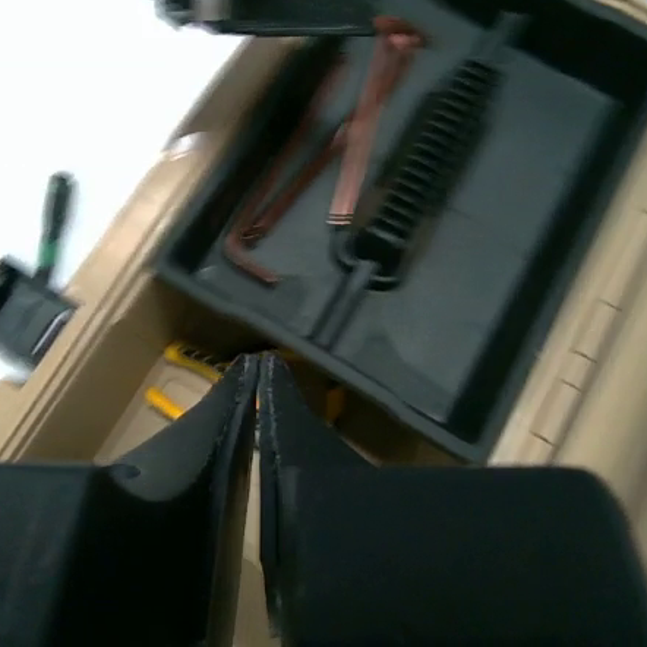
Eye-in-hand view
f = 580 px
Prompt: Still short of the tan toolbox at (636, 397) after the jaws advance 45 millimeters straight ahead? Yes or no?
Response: Yes

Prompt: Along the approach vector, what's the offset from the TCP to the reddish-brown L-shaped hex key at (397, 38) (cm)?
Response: About 28.9 centimeters

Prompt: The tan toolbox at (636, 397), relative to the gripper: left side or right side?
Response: Right

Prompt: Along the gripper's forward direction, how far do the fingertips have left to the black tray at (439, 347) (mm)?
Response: About 116 millimeters

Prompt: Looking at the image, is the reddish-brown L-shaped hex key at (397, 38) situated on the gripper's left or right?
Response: Right

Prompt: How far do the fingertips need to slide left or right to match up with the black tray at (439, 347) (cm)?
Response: 10.0 centimeters to the right

